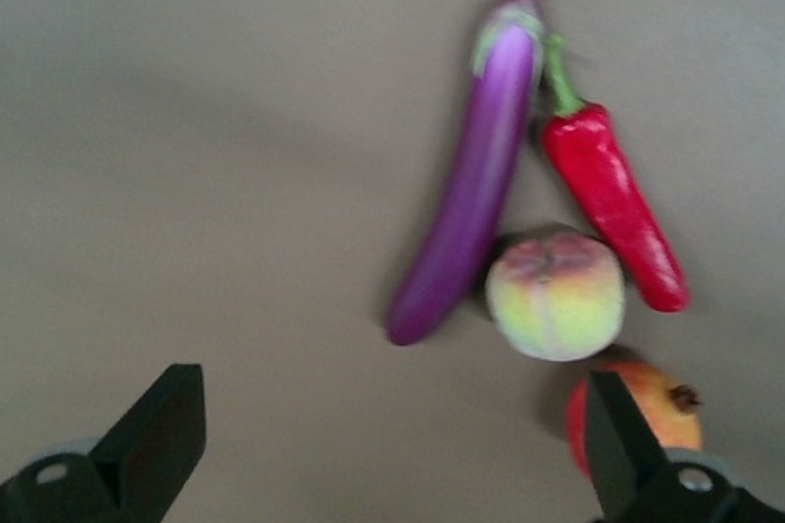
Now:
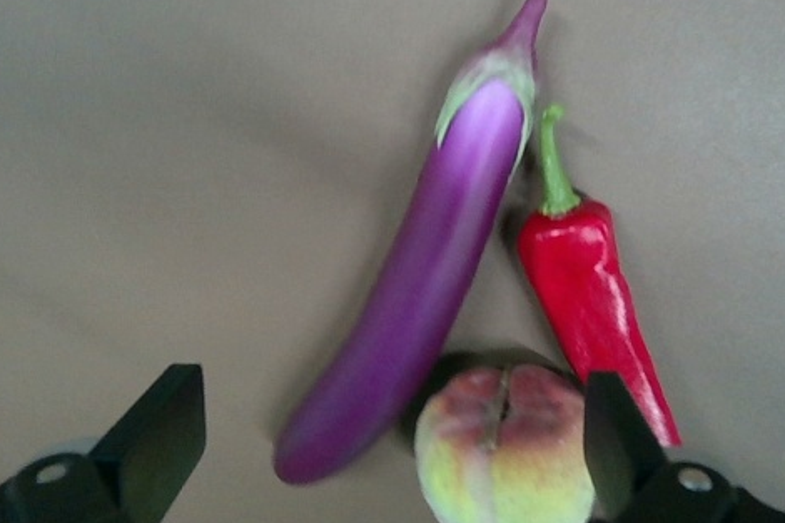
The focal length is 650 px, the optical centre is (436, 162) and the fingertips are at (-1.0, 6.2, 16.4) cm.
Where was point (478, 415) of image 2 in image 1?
[532, 264]
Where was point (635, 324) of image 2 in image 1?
[635, 187]
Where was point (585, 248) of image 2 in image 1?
[591, 135]
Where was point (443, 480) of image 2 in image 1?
[514, 309]
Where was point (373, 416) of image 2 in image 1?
[455, 282]
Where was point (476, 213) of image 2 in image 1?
[511, 123]
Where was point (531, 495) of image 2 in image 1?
[577, 306]
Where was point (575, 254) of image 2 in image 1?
[585, 141]
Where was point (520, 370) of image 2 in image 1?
[556, 235]
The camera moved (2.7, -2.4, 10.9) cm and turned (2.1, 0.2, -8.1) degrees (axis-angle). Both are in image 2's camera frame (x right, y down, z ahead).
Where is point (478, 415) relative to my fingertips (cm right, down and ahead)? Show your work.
In image 1: (532, 264)
Lens distortion: small
Corrected for the turn = (532, 264) rotated by (-2.1, -0.2, 8.1) degrees = (513, 301)
Disparity in y = 301 - 415 = -114 px
Pixels from centre = 301 - 162 = 139 px
Depth = (focal length × move down - pixels from centre × move ahead) / disparity = (650 × (-2.4) - 139 × 10.9) / (-114) = (-1560 - 1515.1) / (-114) = -3075.1 / (-114) = 27.0 cm
Right of the camera = (x - centre x) × depth / focal length = (478 - 436) × 27.0 / 650 = 1.7 cm
Down from the camera = (y - centre y) × depth / focal length = (415 - 162) × 27.0 / 650 = 10.5 cm
From the fingertips = (right, down, depth) - fingertips = (1.7, 10.5, 27.0) - (-1.0, 6.2, 16.4) = (2.7, 4.3, 10.6) cm
Would closing now pinch that exact spot? no
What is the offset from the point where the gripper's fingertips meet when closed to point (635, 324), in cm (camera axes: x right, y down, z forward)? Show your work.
In image 1: (635, 187)
Lens distortion: small
Corrected for the turn = (635, 187) rotated by (-2.1, -0.2, 8.1) degrees = (626, 238)
Disparity in y = 238 - 324 = -86 px
Pixels from centre = 238 - 162 = 76 px
Depth = (focal length × move down - pixels from centre × move ahead) / disparity = (650 × (-2.4) - 76 × 10.9) / (-86) = (-1560 - 828.4) / (-86) = -2388.4 / (-86) = 27.8 cm
Right of the camera = (x - centre x) × depth / focal length = (635 - 436) × 27.8 / 650 = 8.5 cm
Down from the camera = (y - centre y) × depth / focal length = (324 - 162) × 27.8 / 650 = 6.9 cm
From the fingertips = (right, down, depth) - fingertips = (8.5, 6.9, 27.8) - (-1.0, 6.2, 16.4) = (9.5, 0.7, 11.4) cm
Would closing now pinch that exact spot? no
